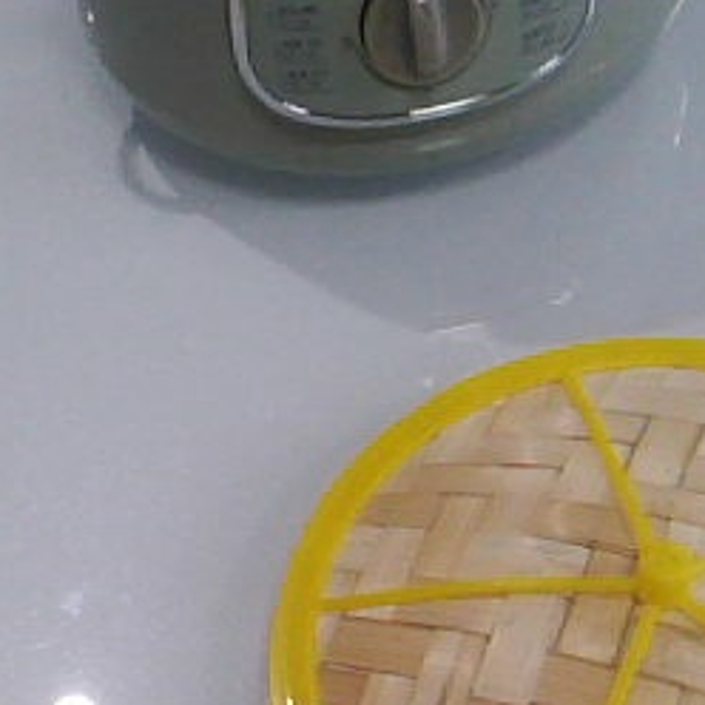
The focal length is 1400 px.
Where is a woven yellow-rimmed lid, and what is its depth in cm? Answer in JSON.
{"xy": [629, 567], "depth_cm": 38.3}
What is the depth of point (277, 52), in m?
0.470
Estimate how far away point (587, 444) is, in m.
0.421
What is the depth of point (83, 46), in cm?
62.3
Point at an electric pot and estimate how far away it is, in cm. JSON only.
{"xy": [362, 27], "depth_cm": 45.6}
